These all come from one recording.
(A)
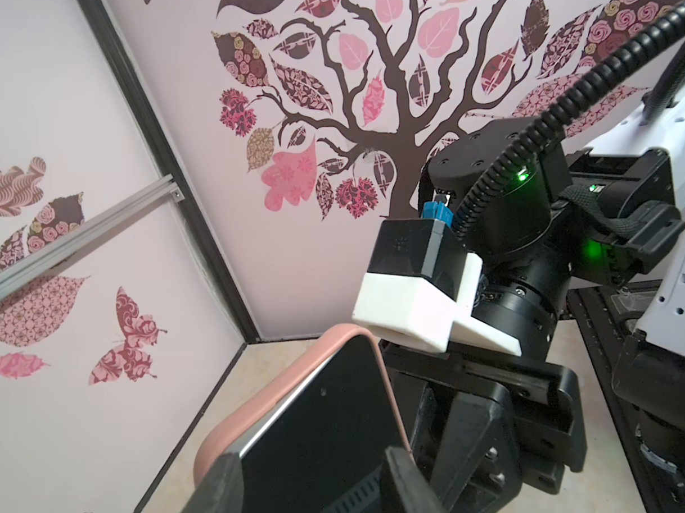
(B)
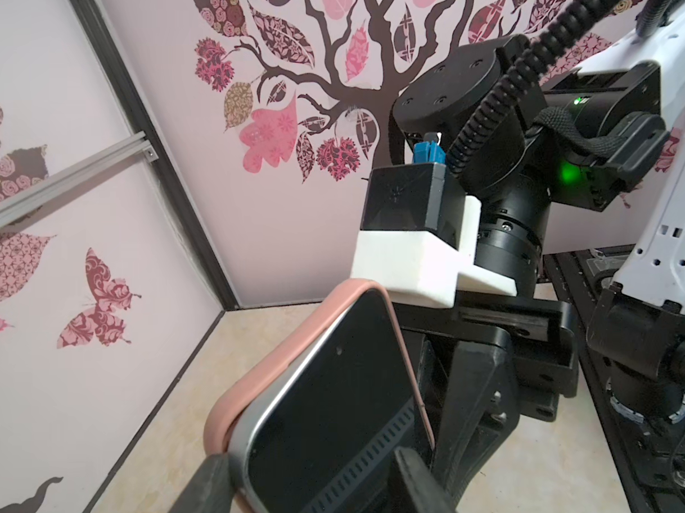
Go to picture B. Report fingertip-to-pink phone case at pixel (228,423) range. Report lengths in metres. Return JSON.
{"value_m": 0.023}
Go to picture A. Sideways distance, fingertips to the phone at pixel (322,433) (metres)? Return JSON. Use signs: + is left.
{"left_m": -0.006}
